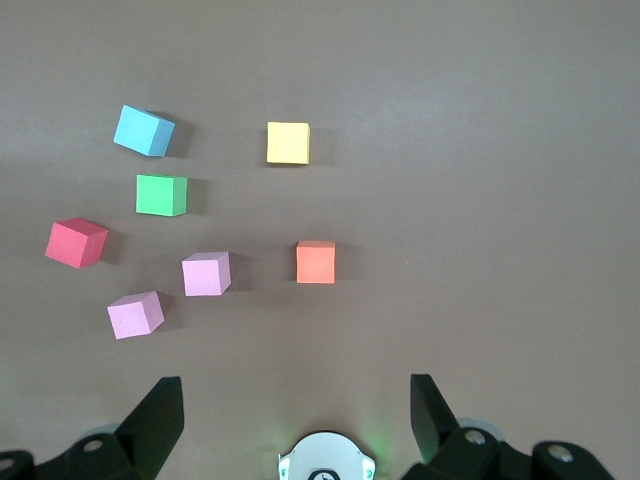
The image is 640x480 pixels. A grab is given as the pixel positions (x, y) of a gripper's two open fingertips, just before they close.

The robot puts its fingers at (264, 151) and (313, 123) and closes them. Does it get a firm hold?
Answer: Yes

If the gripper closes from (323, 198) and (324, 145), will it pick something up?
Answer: No

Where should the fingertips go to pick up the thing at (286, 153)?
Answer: [[264, 143], [316, 145]]

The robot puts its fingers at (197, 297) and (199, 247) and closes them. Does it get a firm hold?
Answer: Yes

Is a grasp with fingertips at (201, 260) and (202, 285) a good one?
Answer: No

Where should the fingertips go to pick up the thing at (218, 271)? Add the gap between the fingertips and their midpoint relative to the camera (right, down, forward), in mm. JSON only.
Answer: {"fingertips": [[200, 249], [203, 296]], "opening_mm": 83, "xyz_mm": [-206, 54, 661]}

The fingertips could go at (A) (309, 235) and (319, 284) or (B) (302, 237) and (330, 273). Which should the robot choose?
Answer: A

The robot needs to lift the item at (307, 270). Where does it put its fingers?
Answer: [[293, 260], [340, 260]]

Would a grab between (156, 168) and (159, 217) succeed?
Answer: Yes

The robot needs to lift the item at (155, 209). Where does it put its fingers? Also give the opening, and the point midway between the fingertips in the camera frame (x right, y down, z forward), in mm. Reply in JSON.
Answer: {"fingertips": [[146, 172], [180, 216]], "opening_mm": 90, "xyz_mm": [-264, -79, 642]}

